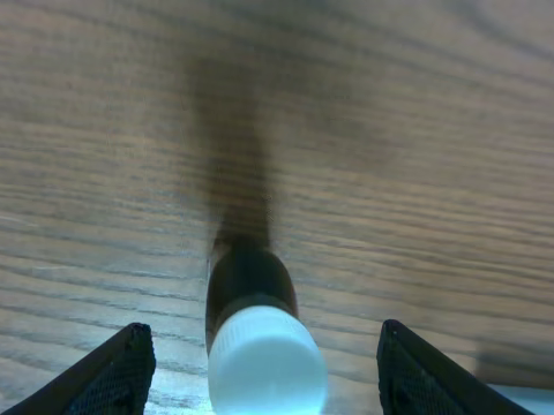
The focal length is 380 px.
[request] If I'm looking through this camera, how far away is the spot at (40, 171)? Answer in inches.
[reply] 7.1 inches
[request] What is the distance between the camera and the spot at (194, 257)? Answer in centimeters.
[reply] 19.5 centimeters
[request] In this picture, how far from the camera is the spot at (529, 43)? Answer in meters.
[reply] 0.221 meters
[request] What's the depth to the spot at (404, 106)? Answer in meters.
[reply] 0.210 meters
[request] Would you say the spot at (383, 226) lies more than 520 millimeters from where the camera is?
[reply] No
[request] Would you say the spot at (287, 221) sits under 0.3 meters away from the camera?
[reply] Yes
